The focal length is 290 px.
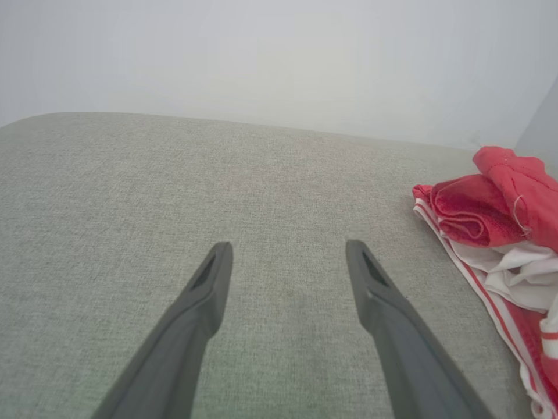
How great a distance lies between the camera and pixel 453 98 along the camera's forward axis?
21.80 inches

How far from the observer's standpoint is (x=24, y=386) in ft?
0.45

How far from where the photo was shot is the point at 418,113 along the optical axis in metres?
0.57

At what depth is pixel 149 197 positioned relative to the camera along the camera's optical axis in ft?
0.80

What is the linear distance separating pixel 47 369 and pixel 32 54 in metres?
0.60

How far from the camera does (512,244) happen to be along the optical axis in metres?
0.17

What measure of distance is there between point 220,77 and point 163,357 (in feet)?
1.81

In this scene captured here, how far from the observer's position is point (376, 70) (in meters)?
0.52

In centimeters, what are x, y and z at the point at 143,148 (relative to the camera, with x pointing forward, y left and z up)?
(31.2, 14.8, 6.7)

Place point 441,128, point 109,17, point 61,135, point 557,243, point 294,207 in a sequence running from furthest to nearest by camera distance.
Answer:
point 441,128
point 109,17
point 61,135
point 294,207
point 557,243

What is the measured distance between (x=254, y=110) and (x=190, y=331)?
1.813ft

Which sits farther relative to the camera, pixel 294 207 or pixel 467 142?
pixel 467 142

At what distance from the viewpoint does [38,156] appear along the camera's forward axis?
292 millimetres

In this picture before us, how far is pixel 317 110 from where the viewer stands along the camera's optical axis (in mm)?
572

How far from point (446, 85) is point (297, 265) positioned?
21.67 inches

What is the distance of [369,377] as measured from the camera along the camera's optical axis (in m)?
0.15

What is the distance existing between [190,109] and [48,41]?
0.848ft

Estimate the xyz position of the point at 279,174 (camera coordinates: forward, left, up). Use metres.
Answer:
(0.280, -0.001, 0.035)

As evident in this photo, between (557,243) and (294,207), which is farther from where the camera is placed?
(294,207)

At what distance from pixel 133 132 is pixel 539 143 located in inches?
32.11

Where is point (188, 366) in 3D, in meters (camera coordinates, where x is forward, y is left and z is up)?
(0.067, 0.021, -0.036)

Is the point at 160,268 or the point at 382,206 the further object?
the point at 382,206

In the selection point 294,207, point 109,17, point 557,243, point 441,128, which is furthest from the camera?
point 441,128
